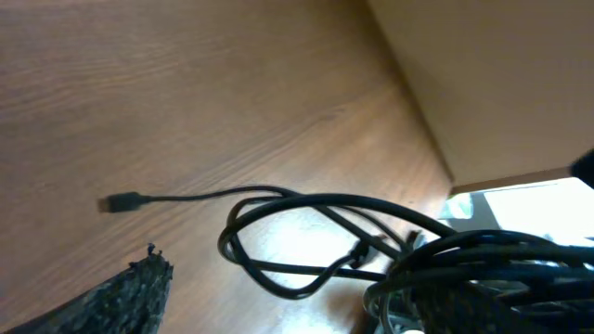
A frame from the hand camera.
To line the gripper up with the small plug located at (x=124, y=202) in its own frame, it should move 18 cm left and 10 cm down.
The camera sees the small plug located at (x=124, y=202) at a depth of 32 cm.
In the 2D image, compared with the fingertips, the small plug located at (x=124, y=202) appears higher.
